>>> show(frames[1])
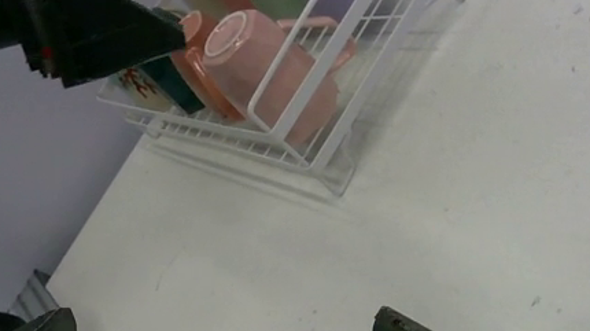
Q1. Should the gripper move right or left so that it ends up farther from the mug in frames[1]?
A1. right

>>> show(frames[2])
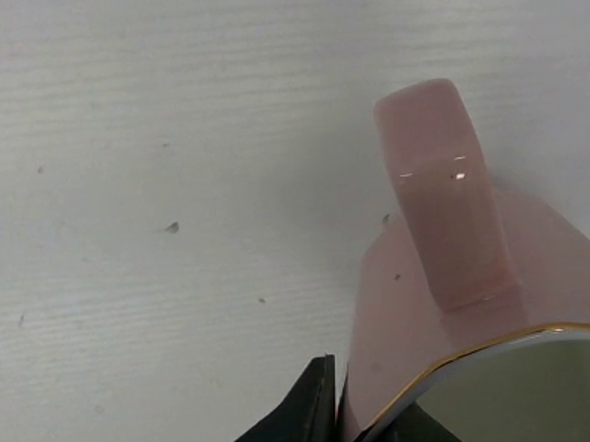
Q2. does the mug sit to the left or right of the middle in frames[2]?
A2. right

